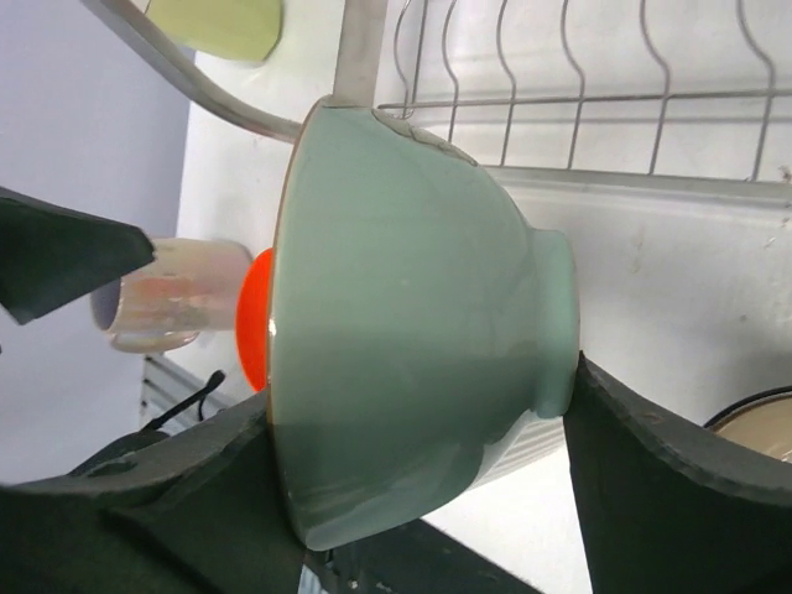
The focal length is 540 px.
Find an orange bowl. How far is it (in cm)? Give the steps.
Location: (254, 297)
Edges: (249, 382), (255, 259)
Size in pixels = √((255 - 249)² + (382 - 259)²) = 123 px
Real size ≈ 9.3 cm
Depth = focal length · real size / size in pixels = 540 · 9.3 / 123 = 40.8 cm
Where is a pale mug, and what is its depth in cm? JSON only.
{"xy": [170, 302], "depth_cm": 45.1}
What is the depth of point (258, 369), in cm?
40.1
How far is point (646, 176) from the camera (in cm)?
26.6
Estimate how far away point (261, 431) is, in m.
0.09
